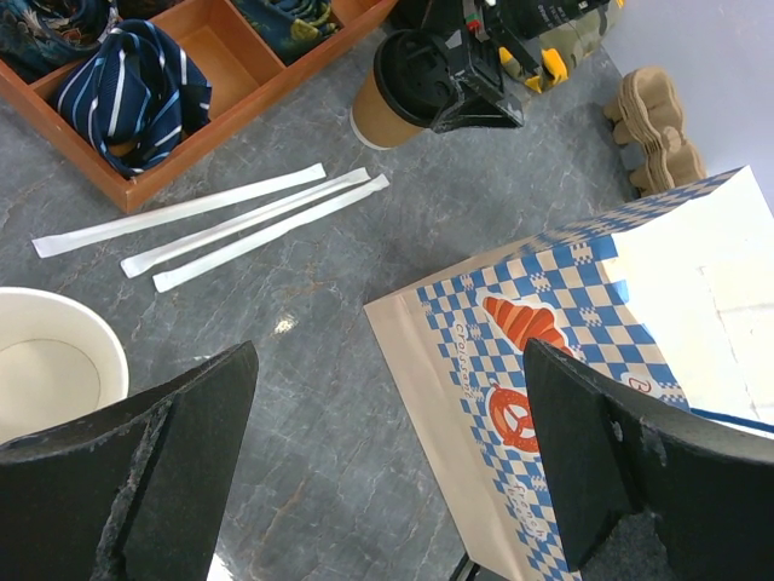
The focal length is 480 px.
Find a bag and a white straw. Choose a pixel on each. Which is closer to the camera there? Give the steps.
Bag: pixel (617, 287), depth: about 22.3 cm
White straw: pixel (63, 242), depth: about 34.6 cm
Depths: 22.3 < 34.6
Closer: bag
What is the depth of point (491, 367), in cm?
32.4
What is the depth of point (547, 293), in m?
0.262
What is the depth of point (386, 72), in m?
0.397
